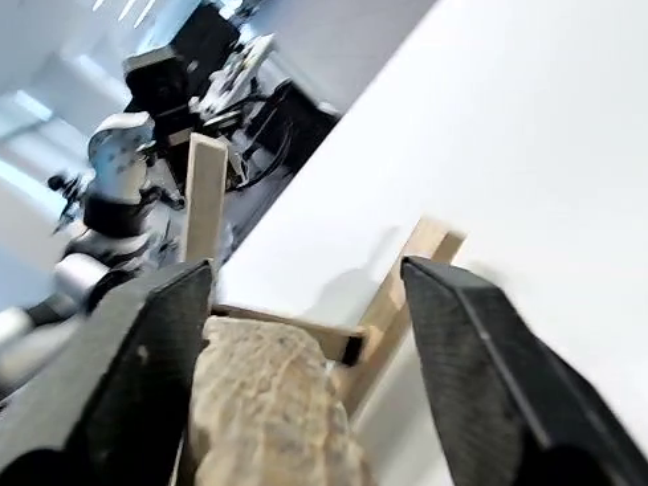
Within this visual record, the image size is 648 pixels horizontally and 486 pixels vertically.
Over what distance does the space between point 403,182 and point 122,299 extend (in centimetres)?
42.3

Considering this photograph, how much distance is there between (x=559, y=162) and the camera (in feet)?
1.016

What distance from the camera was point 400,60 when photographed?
0.654 metres

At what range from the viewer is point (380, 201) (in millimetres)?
477

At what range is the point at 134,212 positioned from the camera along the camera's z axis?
39.1 centimetres

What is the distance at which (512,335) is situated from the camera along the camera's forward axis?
6.3 centimetres

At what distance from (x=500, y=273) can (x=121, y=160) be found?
333mm

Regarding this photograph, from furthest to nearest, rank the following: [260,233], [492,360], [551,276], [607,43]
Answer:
1. [260,233]
2. [607,43]
3. [551,276]
4. [492,360]

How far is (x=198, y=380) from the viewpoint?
78mm

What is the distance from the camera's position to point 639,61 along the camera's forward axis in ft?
1.011

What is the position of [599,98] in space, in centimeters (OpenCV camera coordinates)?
(21.1, -11.1, 31.6)

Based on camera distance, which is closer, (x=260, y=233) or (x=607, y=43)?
(x=607, y=43)

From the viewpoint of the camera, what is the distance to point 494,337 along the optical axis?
62 mm

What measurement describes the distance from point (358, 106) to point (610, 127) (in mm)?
451

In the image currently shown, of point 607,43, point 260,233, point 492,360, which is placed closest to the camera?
point 492,360

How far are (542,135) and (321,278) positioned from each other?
270 millimetres

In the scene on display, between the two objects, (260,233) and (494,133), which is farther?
(260,233)

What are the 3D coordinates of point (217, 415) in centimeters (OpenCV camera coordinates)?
(-1.8, 3.0, 6.9)

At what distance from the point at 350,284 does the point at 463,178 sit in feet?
0.512

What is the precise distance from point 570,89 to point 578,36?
0.070m

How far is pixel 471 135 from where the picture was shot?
1.355ft

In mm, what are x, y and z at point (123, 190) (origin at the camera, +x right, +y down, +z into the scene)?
(-190, -50, 376)

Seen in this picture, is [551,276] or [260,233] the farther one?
[260,233]
